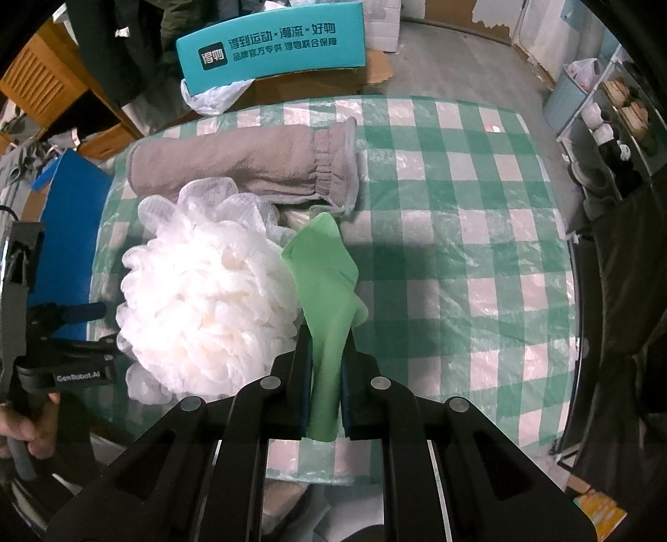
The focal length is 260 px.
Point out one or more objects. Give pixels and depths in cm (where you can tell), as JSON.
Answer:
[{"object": "grey towel", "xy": [246, 167], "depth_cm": 17.0}, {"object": "light green sock", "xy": [329, 288]}, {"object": "green checked tablecloth", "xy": [459, 234], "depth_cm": 22.3}, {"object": "teal box", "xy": [271, 46]}, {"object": "white mesh bath pouf", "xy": [204, 292]}, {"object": "plastic bag", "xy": [213, 96], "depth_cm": 38.5}]

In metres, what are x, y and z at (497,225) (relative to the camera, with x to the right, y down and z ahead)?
(0.177, -0.045, 0.215)

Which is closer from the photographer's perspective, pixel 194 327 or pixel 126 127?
pixel 194 327

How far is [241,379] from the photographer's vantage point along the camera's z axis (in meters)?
0.131

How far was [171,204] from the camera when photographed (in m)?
0.157

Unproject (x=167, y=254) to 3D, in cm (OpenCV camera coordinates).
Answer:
(-9.6, -1.0, 13.8)

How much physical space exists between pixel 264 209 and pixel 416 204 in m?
0.147

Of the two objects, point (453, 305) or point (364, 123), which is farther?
point (364, 123)

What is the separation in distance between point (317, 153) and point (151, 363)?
181 millimetres

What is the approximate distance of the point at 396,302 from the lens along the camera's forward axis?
0.221m

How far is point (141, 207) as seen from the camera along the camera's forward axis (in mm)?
152

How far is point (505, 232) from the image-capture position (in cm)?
21.1

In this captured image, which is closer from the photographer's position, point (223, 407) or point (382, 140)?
point (223, 407)

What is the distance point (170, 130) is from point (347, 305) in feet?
1.140

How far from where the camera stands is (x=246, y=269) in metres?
0.137

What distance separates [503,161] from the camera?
221mm

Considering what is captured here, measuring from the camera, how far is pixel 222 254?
0.133 meters

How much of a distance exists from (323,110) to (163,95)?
2.313 feet
